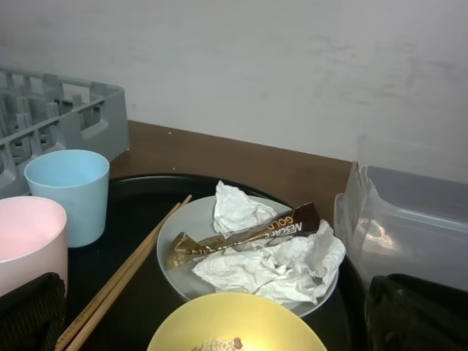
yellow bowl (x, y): column 236, row 327
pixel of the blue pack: No blue pack visible
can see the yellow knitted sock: No
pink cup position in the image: column 5, row 243
